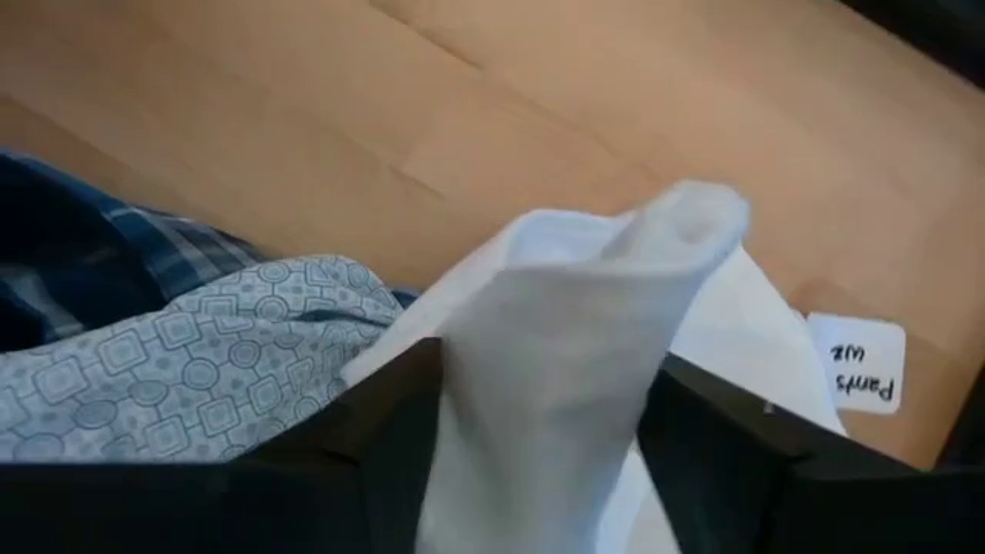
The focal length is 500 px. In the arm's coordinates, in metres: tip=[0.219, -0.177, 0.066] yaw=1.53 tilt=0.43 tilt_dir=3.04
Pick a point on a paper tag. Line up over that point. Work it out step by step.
Paper tag: pixel (859, 345)
Spot straight below the gripper: (541, 360)
Gap right in the image ≈ 0.128 m
Gap up in the image ≈ -0.002 m
Image right, in the arm's axes = (cos(yaw), sin(yaw)) = (cos(1.53), sin(1.53)) = (0.041, 0.999)
Image up, in the arm's axes = (-sin(yaw), cos(yaw)) = (-0.999, 0.041)
Move = gap right * image right + gap up * image up = 0.128 * (0.041, 0.999) + (-0.002) * (-0.999, 0.041) = (0.007, 0.128) m
Target = tip + move = (0.219, -0.177) + (0.007, 0.128) = (0.226, -0.049) m
Length of the move = sqrt(0.007^2 + 0.128^2) = 0.128 m
Lined up already (within 0.02 m)? 0.128 >= 0.02, so no
